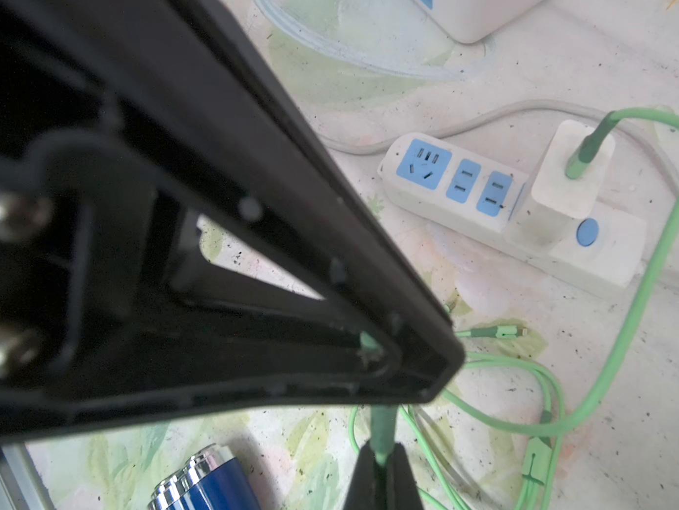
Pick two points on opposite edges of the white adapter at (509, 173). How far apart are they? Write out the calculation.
True size ≈ 17.0 cm
Opposite edges: (420, 133), (645, 235)
Size in the image = √((645 − 420)² + (235 − 133)²) = 247 px
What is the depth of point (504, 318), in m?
0.24
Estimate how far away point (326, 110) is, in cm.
31.2
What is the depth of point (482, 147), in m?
0.28
